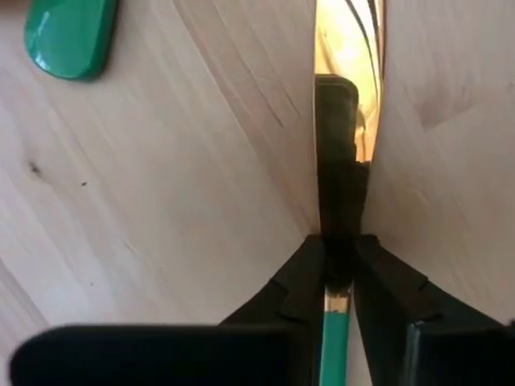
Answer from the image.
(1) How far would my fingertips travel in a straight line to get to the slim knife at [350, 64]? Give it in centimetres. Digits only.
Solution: 5.4
